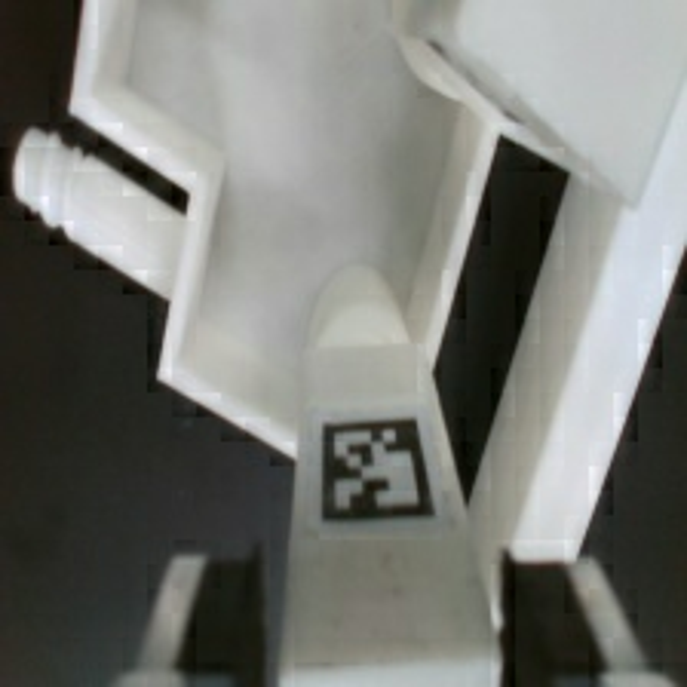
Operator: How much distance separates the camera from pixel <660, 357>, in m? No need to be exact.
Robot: Close to 0.17 metres.
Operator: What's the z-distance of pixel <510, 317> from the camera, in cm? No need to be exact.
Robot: Close to 17 centimetres.
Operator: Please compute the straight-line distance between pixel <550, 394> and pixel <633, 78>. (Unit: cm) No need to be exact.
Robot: They're about 9 centimetres apart.
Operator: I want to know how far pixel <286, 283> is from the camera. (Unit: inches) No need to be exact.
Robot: That's 6 inches.
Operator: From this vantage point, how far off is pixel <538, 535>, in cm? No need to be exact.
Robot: Roughly 15 centimetres from the viewpoint.
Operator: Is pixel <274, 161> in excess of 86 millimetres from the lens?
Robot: yes
